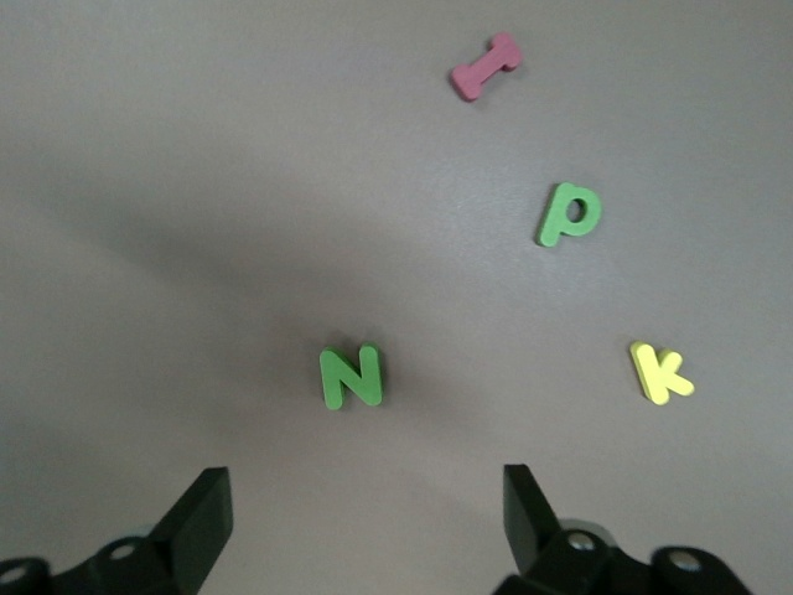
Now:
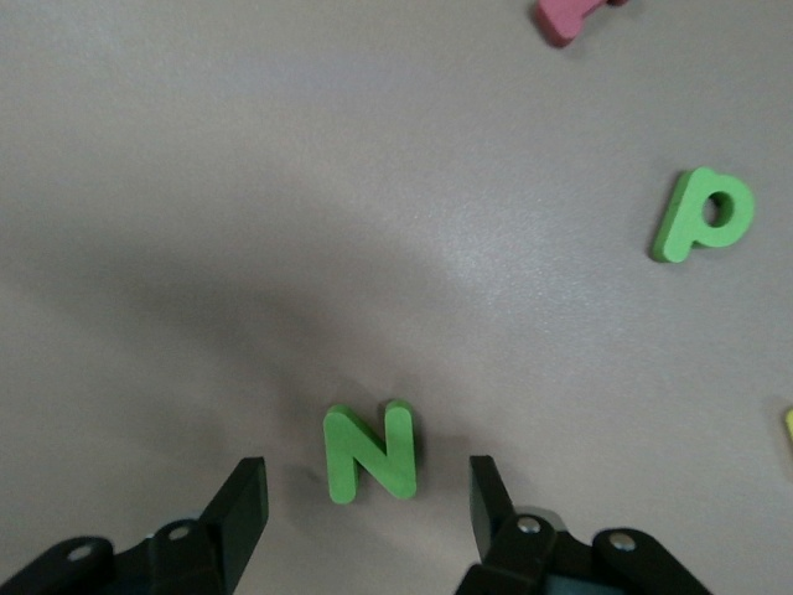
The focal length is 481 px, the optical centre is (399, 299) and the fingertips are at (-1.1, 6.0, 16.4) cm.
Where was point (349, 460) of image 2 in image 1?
[337, 381]
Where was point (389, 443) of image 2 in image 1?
[363, 369]
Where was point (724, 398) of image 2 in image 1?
[589, 336]
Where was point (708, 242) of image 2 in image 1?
[570, 232]
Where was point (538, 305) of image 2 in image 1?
[460, 276]
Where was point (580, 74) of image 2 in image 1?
[483, 120]
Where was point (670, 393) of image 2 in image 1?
[553, 334]
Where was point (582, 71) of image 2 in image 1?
[485, 117]
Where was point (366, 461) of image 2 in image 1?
[348, 382]
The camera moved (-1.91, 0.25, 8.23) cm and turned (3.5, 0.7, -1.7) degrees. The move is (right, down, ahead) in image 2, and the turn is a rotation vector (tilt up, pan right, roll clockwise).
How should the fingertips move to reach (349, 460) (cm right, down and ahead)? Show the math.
Same point in image 1: (337, 381)
Lens distortion: small
Without the rotation = (337, 381) rotated by (-3.5, -0.7, 1.7) degrees = (327, 410)
Parallax in y = 410 - 460 = -50 px
Pixels from centre = 410 - 299 = 111 px
Depth = (focal length · move down - pixels from centre · move ahead) / parallax = (481 · 0.25 - 111 · 8.23) / (-50) = (120.25 - 913.53) / (-50) = -793.28 / (-50) = 15.9 cm
Right of the camera = (x - centre x) · depth / focal length = (349 - 399) · 15.9 / 481 = -1.7 cm
Down from the camera = (y - centre y) · depth / focal length = (460 - 299) · 15.9 / 481 = 5.3 cm
From the fingertips = (right, down, depth) - fingertips = (-1.7, 5.3, 15.9) - (-1.1, 6.0, 16.4) = (-0.6, -0.7, -0.5) cm
Between the fingers? yes
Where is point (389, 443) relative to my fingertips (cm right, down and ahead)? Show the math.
Same point in image 1: (363, 369)
Lens distortion: small
Without the rotation = (363, 369) rotated by (-3.5, -0.7, 1.7) degrees = (354, 398)
Parallax in y = 398 - 443 = -45 px
Pixels from centre = 398 - 299 = 99 px
Depth = (focal length · move down - pixels from centre · move ahead) / parallax = (481 · 0.25 - 99 · 8.23) / (-45) = (120.25 - 814.77) / (-45) = -694.52 / (-45) = 15.4 cm
Right of the camera = (x - centre x) · depth / focal length = (389 - 399) · 15.4 / 481 = -0.3 cm
Down from the camera = (y - centre y) · depth / focal length = (443 - 299) · 15.4 / 481 = 4.6 cm
From the fingertips = (right, down, depth) - fingertips = (-0.3, 4.6, 15.4) - (-1.1, 6.0, 16.4) = (0.8, -1.4, -1.0) cm
Between the fingers? maybe
